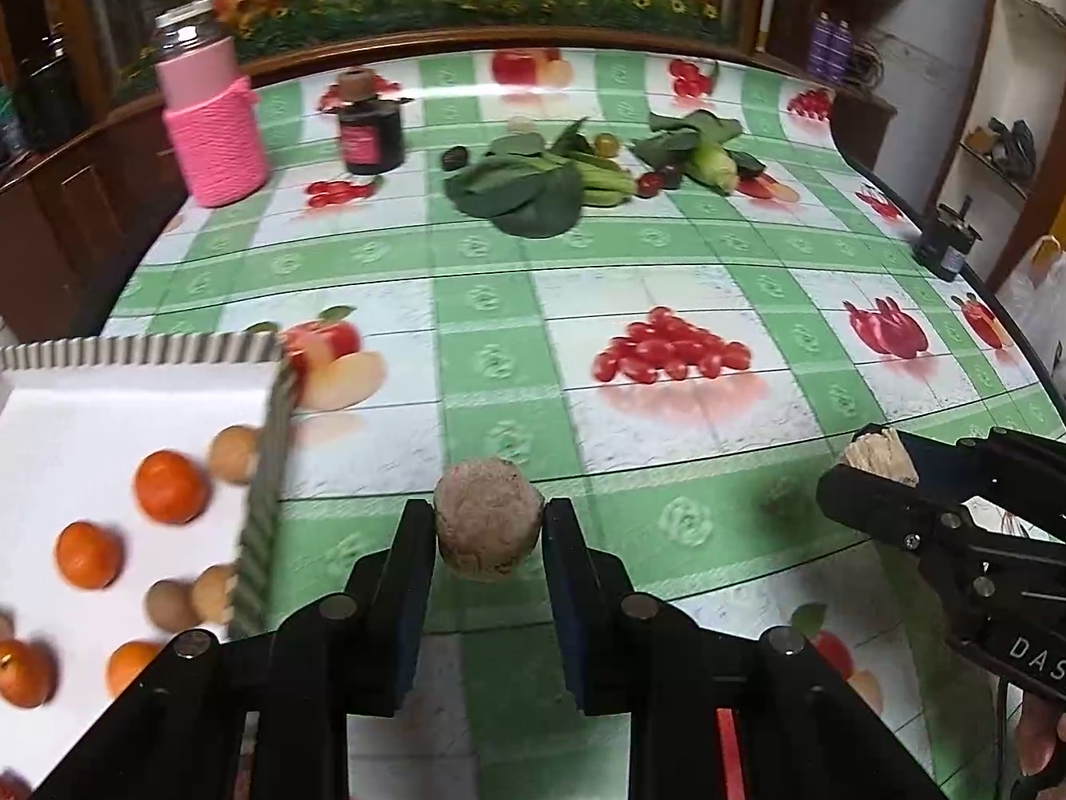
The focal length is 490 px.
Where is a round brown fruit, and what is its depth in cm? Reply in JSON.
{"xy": [487, 524], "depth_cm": 11.2}
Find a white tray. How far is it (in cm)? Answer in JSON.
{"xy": [73, 353], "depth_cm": 20.2}
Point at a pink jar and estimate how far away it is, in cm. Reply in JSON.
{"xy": [212, 112], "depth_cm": 30.6}
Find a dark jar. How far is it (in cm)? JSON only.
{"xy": [372, 132], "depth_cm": 36.2}
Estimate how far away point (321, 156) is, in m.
0.428
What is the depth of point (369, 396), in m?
0.234
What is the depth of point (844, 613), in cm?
15.3
